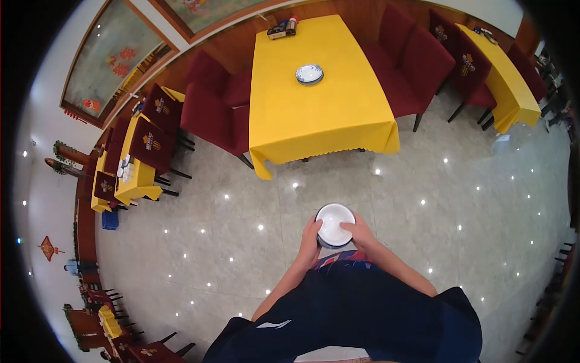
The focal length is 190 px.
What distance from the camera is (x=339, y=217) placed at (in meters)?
0.51

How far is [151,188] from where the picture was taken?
4.917 ft

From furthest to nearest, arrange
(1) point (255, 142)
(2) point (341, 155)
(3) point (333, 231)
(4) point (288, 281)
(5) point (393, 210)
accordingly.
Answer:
(2) point (341, 155) → (5) point (393, 210) → (1) point (255, 142) → (3) point (333, 231) → (4) point (288, 281)

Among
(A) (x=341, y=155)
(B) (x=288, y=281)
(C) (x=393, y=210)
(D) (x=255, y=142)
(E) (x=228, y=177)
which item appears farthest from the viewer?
(E) (x=228, y=177)

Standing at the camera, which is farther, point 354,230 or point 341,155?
point 341,155

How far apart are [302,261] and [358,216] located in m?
0.20

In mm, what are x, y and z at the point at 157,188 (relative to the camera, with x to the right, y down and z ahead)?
(-1461, 28, 1488)

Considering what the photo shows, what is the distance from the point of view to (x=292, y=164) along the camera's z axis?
5.699ft

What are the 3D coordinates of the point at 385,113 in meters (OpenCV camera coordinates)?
(0.449, -0.376, 0.843)

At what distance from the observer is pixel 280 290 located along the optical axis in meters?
0.42

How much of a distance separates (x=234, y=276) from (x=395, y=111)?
6.369 feet

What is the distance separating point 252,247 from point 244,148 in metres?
0.88

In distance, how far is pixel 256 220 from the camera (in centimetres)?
165.3

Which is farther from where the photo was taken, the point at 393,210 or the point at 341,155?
the point at 341,155

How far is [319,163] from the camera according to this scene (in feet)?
5.42

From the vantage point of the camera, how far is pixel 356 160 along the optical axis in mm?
1560

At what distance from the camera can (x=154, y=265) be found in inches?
66.39

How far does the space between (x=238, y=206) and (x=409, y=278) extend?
63.92 inches

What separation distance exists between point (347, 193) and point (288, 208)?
0.53 meters

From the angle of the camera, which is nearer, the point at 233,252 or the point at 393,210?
the point at 393,210

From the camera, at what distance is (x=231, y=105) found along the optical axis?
141.5cm

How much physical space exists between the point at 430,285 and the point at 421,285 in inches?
1.17

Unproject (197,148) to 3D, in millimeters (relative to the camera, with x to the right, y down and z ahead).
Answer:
(-1311, -469, 2076)
